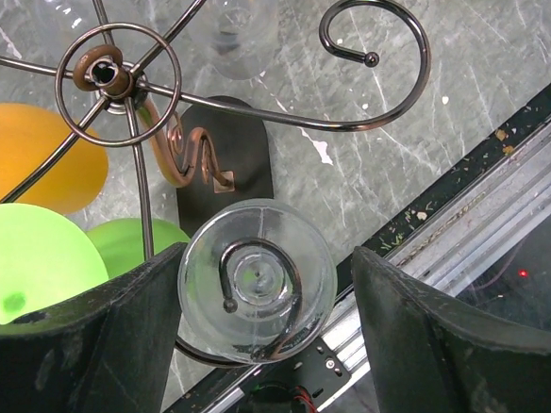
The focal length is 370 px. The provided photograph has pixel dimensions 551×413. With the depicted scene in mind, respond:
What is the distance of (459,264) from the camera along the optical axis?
1.540 ft

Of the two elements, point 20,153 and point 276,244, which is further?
point 20,153

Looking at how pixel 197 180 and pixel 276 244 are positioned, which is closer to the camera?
pixel 276 244

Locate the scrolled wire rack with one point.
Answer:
[105,72]

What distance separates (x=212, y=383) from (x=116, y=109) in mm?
400

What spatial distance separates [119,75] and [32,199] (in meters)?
0.136

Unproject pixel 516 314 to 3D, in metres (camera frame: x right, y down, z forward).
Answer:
(0.306, 0.137, 0.468)

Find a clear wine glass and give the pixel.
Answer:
(256, 295)

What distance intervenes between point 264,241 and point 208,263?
21 millimetres

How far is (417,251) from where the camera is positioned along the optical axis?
47.6 cm

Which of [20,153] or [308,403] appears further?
[308,403]

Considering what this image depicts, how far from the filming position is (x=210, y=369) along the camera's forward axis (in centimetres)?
45.9

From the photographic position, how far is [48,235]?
134 mm

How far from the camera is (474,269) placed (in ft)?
1.539

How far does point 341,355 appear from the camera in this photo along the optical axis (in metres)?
0.462

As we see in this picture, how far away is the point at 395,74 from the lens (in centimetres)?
48.6

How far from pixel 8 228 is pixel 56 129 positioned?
0.504 feet

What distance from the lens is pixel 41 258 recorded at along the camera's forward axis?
0.133 m

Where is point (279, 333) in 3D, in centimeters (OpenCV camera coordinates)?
(0.1, 4.5, 13.0)
